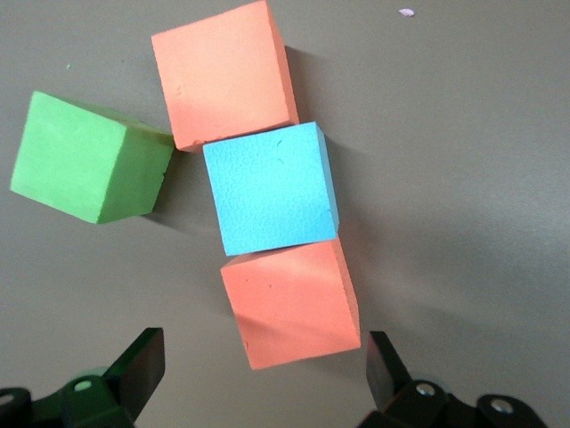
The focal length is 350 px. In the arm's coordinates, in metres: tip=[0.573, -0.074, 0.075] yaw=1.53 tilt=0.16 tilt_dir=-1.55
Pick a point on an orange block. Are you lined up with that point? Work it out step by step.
Orange block: at (223, 62)
Spot straight below the gripper: (274, 329)
Gap right in the image ≈ -0.024 m
Gap up in the image ≈ 0.139 m
Image right, in the arm's axes = (cos(yaw), sin(yaw)) = (cos(1.53), sin(1.53)) = (0.041, 0.999)
Image up, in the arm's axes = (-sin(yaw), cos(yaw)) = (-0.999, 0.041)
Move = gap right × image right + gap up × image up = -0.024 × (0.041, 0.999) + 0.139 × (-0.999, 0.041) = (-0.140, -0.018) m
New position = tip + move = (0.573, -0.074) + (-0.140, -0.018) = (0.433, -0.092) m
Distance to move = √((-0.140)² + (-0.018)²) = 0.141 m
Lined up (within 0.02 m)? 0.141 ≥ 0.02, so no
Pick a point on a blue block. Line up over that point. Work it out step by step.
Blue block: at (270, 177)
Spot straight below the gripper: (274, 329)
Gap right in the image ≈ 0.000 m
Gap up in the image ≈ 0.081 m
Image right, in the arm's axes = (cos(yaw), sin(yaw)) = (cos(1.53), sin(1.53)) = (0.041, 0.999)
Image up, in the arm's axes = (-sin(yaw), cos(yaw)) = (-0.999, 0.041)
Move = gap right × image right + gap up × image up = 0.000 × (0.041, 0.999) + 0.081 × (-0.999, 0.041) = (-0.081, 0.003) m
New position = tip + move = (0.573, -0.074) + (-0.081, 0.003) = (0.492, -0.071) m
Distance to move = √((-0.081)² + 0.003²) = 0.081 m
Lined up already (within 0.02 m)? 0.081 ≥ 0.02, so no
